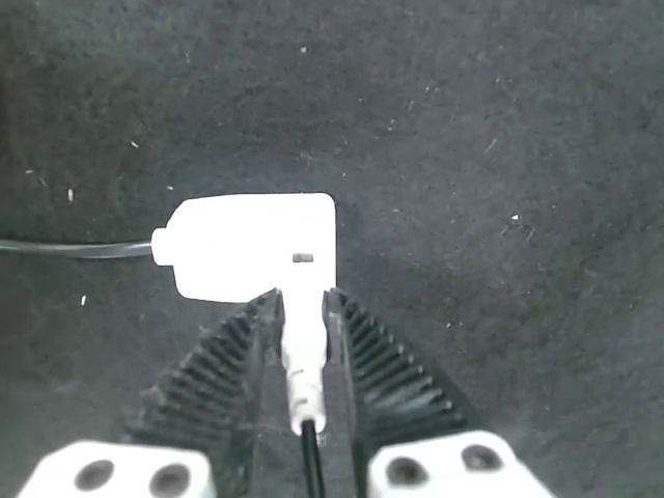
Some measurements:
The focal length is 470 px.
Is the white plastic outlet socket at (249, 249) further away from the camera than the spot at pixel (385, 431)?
Yep
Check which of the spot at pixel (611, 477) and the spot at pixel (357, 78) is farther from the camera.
The spot at pixel (611, 477)
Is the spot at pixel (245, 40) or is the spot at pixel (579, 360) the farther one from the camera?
The spot at pixel (579, 360)
